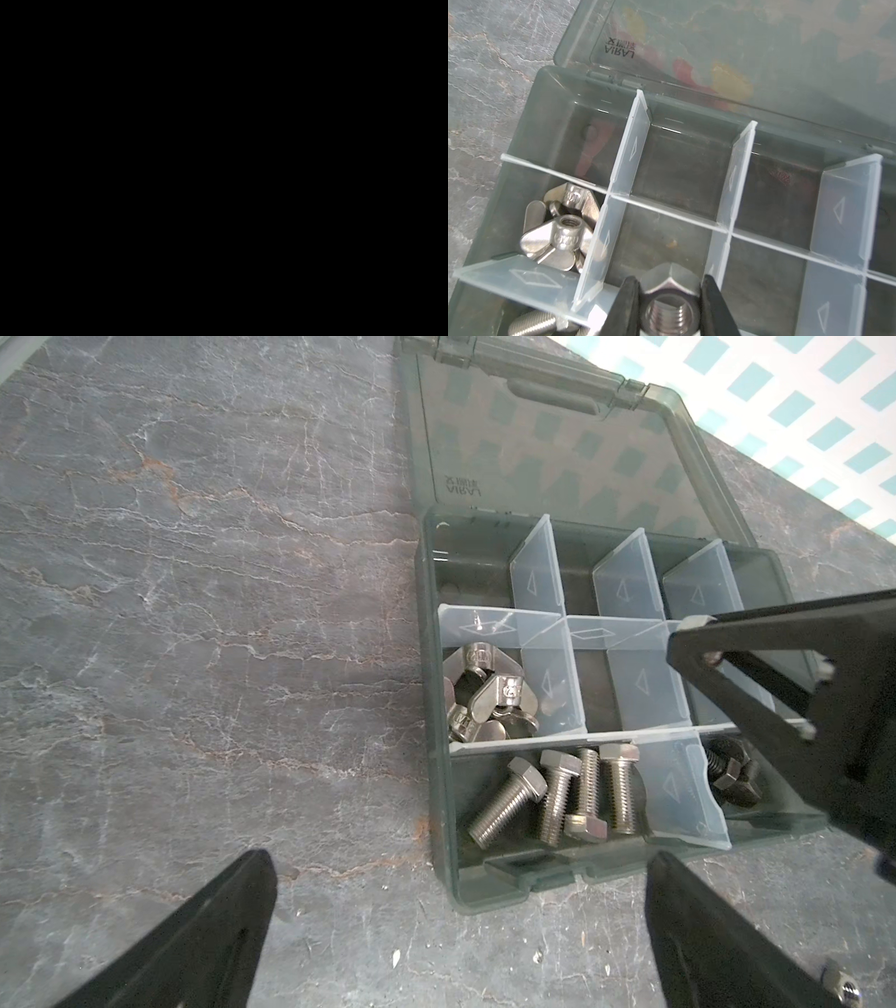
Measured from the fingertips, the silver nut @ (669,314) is one centimetre away.
